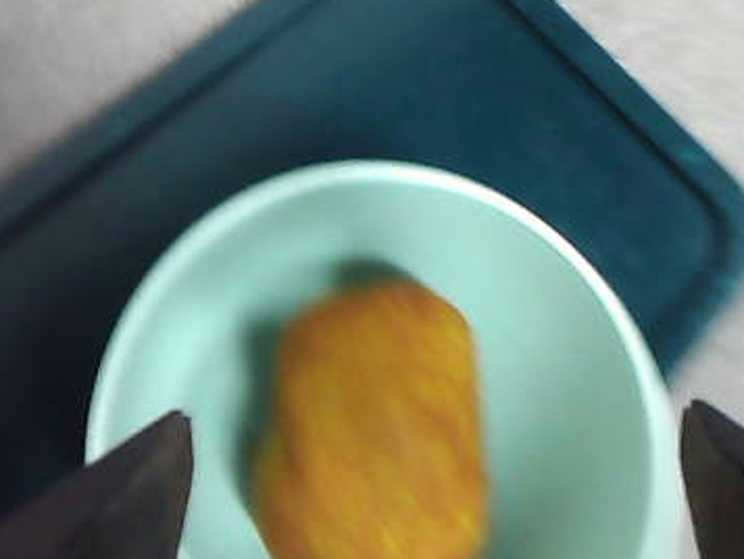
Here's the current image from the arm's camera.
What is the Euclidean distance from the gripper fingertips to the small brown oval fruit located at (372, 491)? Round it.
9 cm
